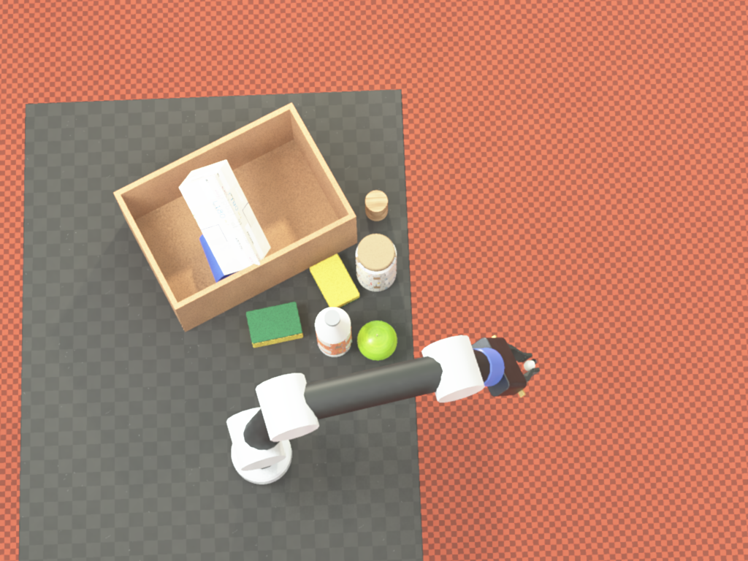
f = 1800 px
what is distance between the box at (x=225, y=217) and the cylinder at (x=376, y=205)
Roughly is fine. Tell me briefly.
Around 0.3 meters, point to point.
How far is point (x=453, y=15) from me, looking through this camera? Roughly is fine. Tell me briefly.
Somewhere near 4.6 meters.
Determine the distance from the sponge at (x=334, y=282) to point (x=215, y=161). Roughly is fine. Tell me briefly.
Looks like 0.3 meters.
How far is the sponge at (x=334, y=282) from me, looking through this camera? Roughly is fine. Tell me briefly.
Close to 3.5 meters.
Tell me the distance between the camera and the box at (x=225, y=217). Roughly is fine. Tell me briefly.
Its depth is about 3.3 meters.
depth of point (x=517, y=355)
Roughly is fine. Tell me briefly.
Maybe 3.4 meters.
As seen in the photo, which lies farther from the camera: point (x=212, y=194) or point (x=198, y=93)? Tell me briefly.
Point (x=198, y=93) is the more distant one.
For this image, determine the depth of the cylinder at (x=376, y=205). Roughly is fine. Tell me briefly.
Maybe 3.5 meters.
